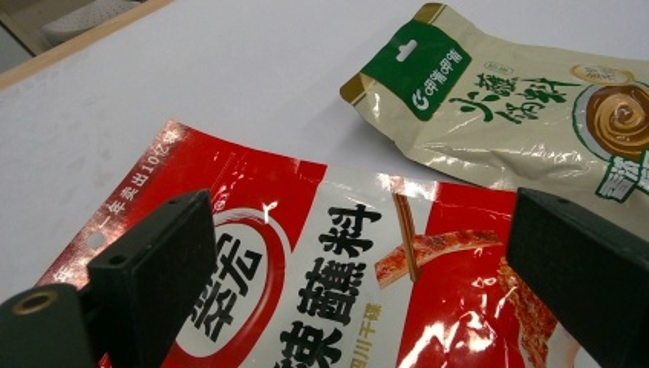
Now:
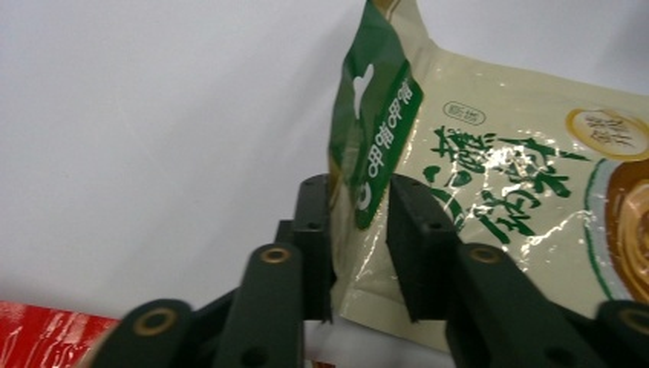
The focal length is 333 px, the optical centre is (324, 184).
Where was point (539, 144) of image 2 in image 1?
[549, 80]
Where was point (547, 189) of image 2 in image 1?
[550, 100]
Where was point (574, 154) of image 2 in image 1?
[572, 83]
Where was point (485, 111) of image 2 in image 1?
[514, 67]
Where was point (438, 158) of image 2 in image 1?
[478, 88]
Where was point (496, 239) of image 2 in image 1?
[512, 123]
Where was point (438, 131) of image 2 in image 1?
[479, 75]
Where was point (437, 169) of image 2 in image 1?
[476, 93]
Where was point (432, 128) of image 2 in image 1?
[475, 74]
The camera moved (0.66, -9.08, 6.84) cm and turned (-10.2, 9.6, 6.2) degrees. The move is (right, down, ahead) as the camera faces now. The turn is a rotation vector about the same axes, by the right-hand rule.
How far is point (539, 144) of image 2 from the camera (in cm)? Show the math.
Match in image 1: (549, 80)
Lens distortion: small
With the camera's turn undone = (549, 80) rotated by (10.2, -9.6, -6.2) degrees = (474, 3)
Shift in y = 3 - 144 = -141 px
Pixels from centre = 3 - 184 = -181 px
Depth = (focal length * move down - pixels from centre * move ahead) / shift = (333 * (-9.08) - (-181) * 6.84) / (-141) = (-3023.64 - (-1238.04)) / (-141) = -1785.6 / (-141) = 12.7 cm
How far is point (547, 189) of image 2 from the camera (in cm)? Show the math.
Match in image 1: (550, 100)
Lens distortion: small
With the camera's turn undone = (550, 100) rotated by (10.2, -9.6, -6.2) degrees = (475, 23)
Shift in y = 23 - 189 = -166 px
Pixels from centre = 23 - 184 = -161 px
Depth = (focal length * move down - pixels from centre * move ahead) / shift = (333 * (-9.08) - (-161) * 6.84) / (-166) = (-3023.64 - (-1101.24)) / (-166) = -1922.4 / (-166) = 11.6 cm
